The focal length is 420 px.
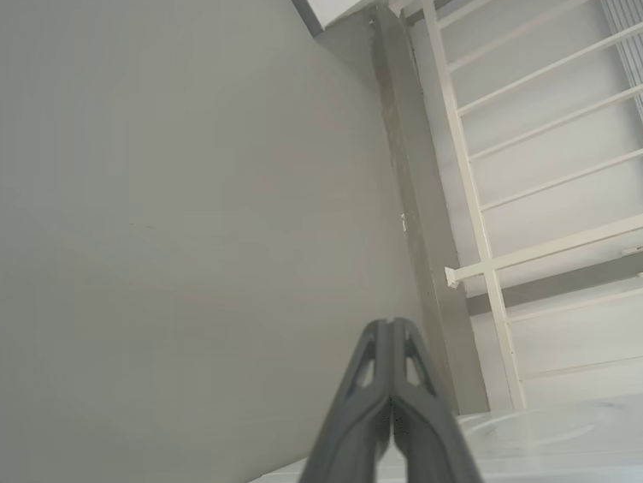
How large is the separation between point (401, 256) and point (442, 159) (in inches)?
14.21

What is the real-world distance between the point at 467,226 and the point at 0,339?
109.7cm

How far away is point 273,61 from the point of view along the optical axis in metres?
1.10

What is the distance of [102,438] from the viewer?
57.2 cm

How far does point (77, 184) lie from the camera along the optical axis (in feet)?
2.17

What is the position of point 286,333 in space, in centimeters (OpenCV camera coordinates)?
(-6.6, 18.0, 84.0)

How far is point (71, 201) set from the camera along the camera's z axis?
0.65m

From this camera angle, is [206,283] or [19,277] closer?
[19,277]

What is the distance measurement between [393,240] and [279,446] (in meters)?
0.68

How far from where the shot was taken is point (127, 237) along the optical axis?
2.260ft

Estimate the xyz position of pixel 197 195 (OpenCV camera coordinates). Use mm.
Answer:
(-216, -81, 804)

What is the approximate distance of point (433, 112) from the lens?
4.456 ft

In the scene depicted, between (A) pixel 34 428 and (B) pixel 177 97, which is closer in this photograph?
(A) pixel 34 428

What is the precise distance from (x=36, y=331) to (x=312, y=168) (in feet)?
2.18

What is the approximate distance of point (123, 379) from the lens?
0.62m

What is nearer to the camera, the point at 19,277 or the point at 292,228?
the point at 19,277

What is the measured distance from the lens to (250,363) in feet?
2.50
